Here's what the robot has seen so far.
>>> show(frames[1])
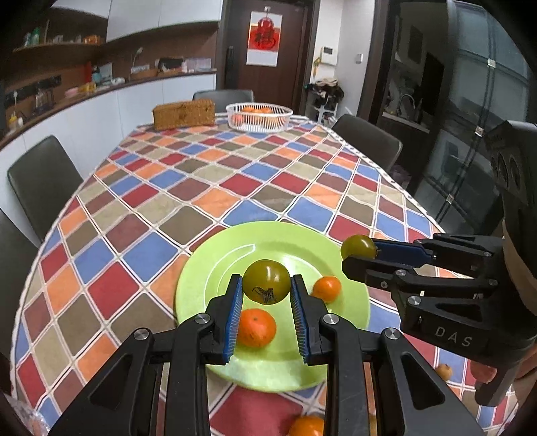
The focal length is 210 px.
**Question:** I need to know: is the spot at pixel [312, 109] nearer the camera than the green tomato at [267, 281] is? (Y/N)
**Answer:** N

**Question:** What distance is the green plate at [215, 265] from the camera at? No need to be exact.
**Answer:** 24 cm

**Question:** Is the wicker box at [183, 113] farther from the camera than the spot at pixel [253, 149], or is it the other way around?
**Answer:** the wicker box at [183, 113]

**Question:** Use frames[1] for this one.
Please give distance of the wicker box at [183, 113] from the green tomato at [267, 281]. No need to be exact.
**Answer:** 80 cm

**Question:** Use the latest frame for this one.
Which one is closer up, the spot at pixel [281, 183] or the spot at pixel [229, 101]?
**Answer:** the spot at pixel [281, 183]

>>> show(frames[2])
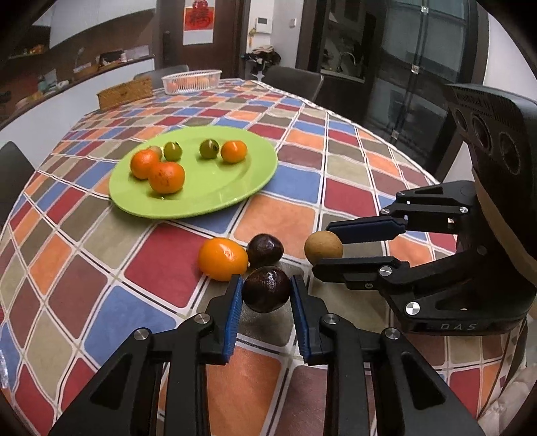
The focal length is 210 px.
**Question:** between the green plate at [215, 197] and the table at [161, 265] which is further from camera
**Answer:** the green plate

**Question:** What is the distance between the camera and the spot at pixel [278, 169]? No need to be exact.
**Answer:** 26 cm

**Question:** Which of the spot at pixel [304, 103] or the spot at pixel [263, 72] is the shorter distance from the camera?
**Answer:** the spot at pixel [304, 103]

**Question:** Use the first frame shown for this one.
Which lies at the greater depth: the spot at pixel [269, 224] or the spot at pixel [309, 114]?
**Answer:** the spot at pixel [309, 114]

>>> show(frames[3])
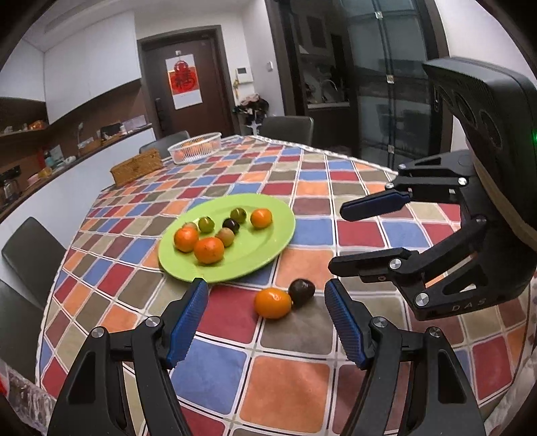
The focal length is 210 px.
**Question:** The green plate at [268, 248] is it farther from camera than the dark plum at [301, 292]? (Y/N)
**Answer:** Y

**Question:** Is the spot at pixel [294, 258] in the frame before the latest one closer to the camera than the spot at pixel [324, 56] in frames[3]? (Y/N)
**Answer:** Y

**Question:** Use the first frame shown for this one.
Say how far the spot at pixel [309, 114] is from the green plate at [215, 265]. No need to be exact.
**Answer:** 221 cm

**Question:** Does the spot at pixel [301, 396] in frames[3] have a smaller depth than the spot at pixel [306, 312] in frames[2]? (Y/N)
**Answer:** N

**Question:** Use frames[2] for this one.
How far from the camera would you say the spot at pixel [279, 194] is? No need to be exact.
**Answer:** 23 cm

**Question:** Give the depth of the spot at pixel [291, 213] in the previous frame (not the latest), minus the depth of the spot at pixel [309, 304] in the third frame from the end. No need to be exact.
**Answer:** 12 cm

